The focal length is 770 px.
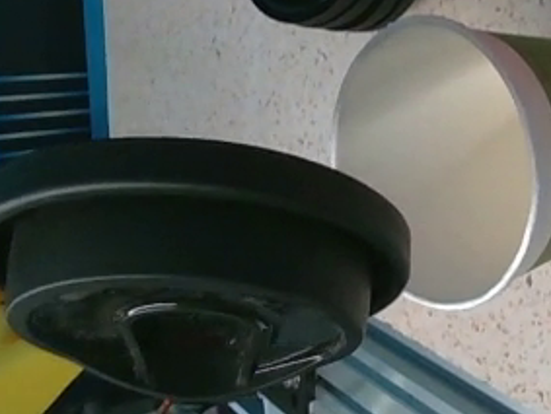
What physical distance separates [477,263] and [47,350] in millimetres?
139

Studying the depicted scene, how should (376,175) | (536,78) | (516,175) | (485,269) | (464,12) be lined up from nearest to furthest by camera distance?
(536,78)
(485,269)
(376,175)
(516,175)
(464,12)

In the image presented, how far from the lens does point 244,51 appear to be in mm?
516

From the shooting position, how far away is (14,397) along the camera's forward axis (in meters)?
0.190

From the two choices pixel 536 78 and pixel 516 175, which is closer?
pixel 536 78

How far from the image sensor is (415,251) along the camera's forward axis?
255 millimetres

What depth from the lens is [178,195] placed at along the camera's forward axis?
12.9cm

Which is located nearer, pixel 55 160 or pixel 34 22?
pixel 55 160

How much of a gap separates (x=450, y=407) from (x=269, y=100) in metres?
0.225

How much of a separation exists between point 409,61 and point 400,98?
19 millimetres

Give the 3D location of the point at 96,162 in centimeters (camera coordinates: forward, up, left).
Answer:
(13.1, 0.7, 2.9)

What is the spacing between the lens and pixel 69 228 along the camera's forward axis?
0.453 feet

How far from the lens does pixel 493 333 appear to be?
0.360 meters

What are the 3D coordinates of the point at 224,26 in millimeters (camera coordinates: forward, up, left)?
(533, 124, 33)

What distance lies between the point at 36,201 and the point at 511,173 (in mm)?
208

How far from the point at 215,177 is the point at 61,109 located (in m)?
0.711

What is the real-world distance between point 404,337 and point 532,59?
244 millimetres

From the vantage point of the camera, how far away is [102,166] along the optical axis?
0.131m

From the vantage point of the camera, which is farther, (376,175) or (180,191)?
(376,175)

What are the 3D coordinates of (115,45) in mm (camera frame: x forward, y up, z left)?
(703, 142, 137)

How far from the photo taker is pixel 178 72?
60.7 cm

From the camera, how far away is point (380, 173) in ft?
0.866

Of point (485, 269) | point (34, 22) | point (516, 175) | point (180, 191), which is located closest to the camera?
point (180, 191)
